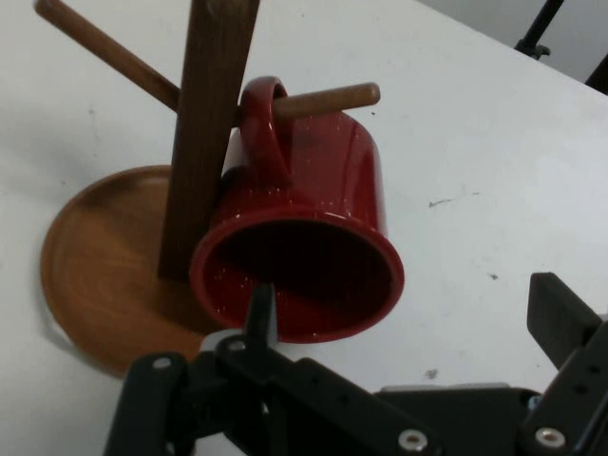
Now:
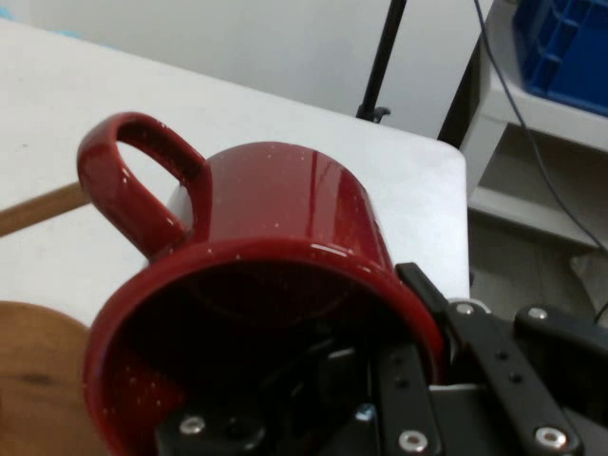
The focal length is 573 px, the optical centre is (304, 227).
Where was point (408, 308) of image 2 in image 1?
moved
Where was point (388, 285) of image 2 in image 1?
moved
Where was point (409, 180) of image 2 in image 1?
[572, 129]
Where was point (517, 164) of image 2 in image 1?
out of view
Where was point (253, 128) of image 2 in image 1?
[423, 47]
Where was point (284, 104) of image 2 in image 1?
[455, 27]
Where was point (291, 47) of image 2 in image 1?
out of view
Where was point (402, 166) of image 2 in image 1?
[566, 114]
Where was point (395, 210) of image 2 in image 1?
[554, 158]
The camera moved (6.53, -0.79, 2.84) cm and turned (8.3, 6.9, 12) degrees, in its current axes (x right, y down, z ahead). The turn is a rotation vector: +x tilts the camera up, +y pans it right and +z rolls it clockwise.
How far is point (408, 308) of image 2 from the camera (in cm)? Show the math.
In image 1: it moved, so can't triangulate
Estimated depth ≈ 13.4 cm
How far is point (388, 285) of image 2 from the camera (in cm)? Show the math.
In image 1: it moved, so can't triangulate
Estimated depth ≈ 13.2 cm
